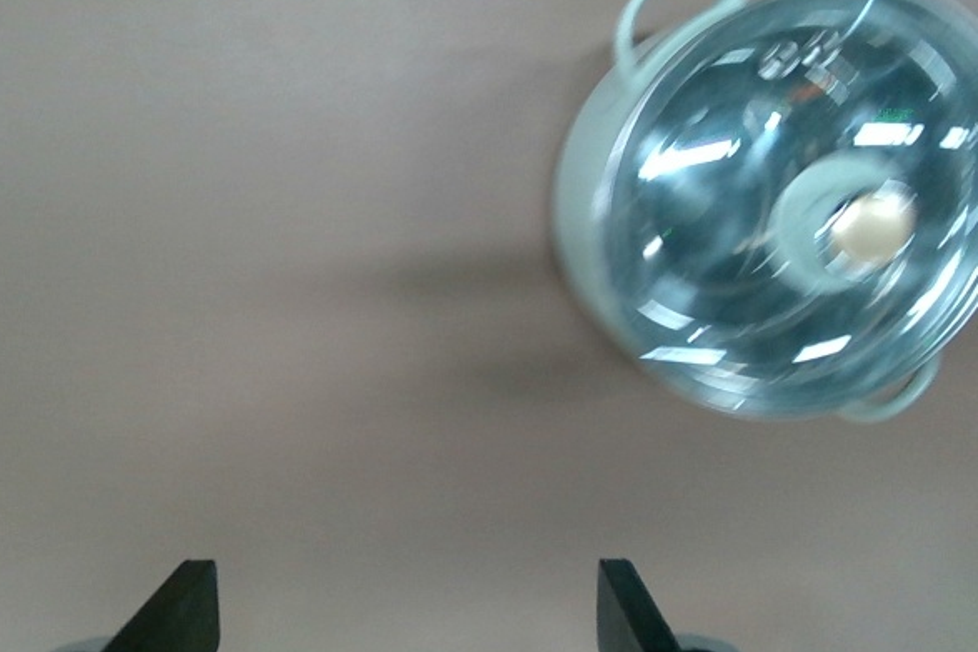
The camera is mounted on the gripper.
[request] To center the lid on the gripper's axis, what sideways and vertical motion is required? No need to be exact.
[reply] right: 18 cm, up: 10 cm
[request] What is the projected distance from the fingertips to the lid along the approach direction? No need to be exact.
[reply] approximately 17 cm
